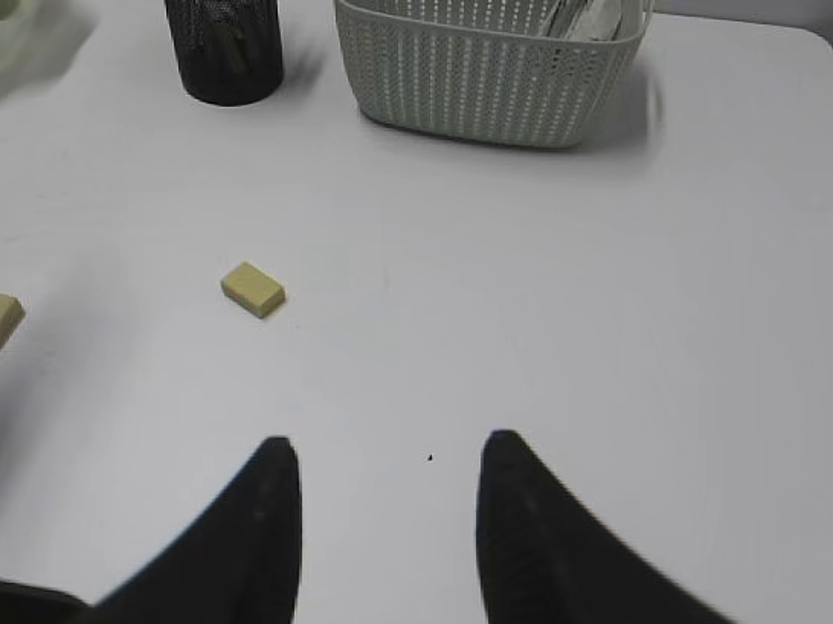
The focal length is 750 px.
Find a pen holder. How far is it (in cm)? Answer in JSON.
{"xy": [226, 46], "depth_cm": 50.7}
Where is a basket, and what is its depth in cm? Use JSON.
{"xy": [490, 69], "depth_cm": 45.4}
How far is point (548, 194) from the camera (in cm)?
48.2
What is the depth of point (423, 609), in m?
0.321
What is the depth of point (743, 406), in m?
0.386
